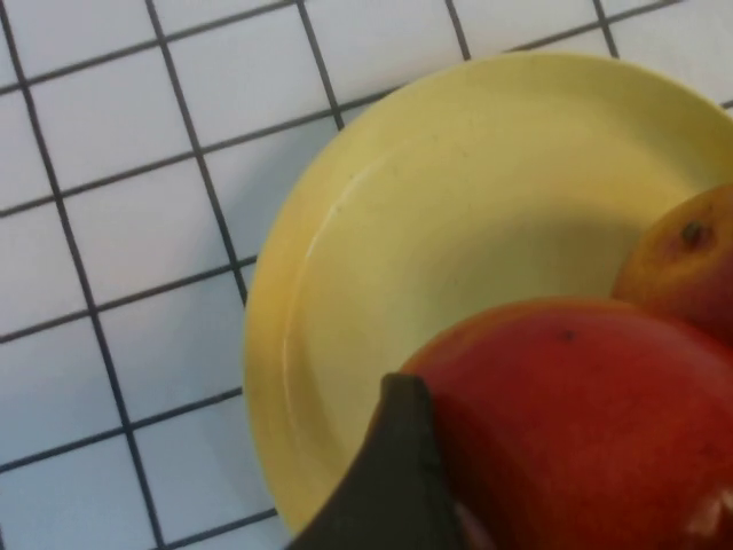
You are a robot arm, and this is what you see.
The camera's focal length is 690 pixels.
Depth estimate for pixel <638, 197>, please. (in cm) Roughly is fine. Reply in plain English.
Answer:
Pixel <638, 197> has a depth from the camera of 22 cm.
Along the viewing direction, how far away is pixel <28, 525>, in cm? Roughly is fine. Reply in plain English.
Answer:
Pixel <28, 525> has a depth from the camera of 22 cm.
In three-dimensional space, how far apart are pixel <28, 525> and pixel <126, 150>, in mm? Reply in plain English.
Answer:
The estimated distance from pixel <126, 150> to pixel <28, 525> is 123 mm.
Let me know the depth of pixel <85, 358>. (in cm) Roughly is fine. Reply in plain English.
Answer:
In camera coordinates, pixel <85, 358> has a depth of 22 cm.
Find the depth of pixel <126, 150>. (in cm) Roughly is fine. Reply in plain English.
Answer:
From the viewpoint of this photo, pixel <126, 150> is 23 cm away.
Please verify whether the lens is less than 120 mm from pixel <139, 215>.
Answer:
no
